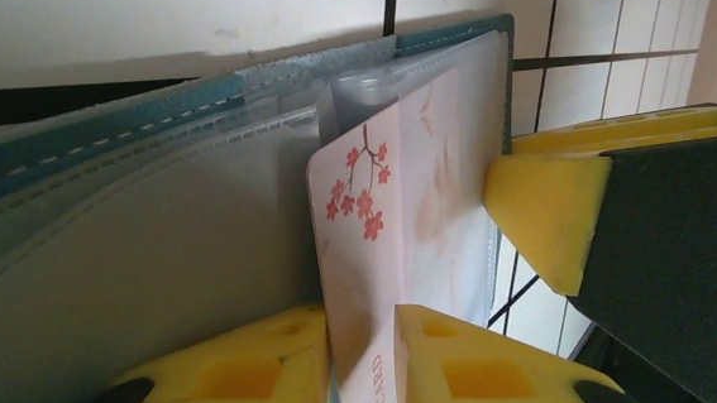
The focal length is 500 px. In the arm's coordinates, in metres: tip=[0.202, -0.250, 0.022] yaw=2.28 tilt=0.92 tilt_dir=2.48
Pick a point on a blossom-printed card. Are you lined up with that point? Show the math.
Blossom-printed card: at (383, 187)
Going straight down, the gripper lands at: (361, 327)
Offset right in the picture ≈ 0.007 m
Offset up in the picture ≈ 0.025 m
Picture right, in the arm's axes = (cos(yaw), sin(yaw)) = (cos(2.28), sin(2.28)) = (-0.651, 0.759)
Picture up, in the arm's axes = (-sin(yaw), cos(yaw)) = (-0.759, -0.651)
Move = offset right × picture right + offset up × picture up = 0.007 × (-0.651, 0.759) + 0.025 × (-0.759, -0.651) = (-0.024, -0.011) m
Target = tip + move = (0.202, -0.250) + (-0.024, -0.011) = (0.178, -0.261) m
Length of the move = √((-0.024)² + (-0.011)²) = 0.026 m
Lined up (within 0.02 m)? 0.026 ≥ 0.02, so no
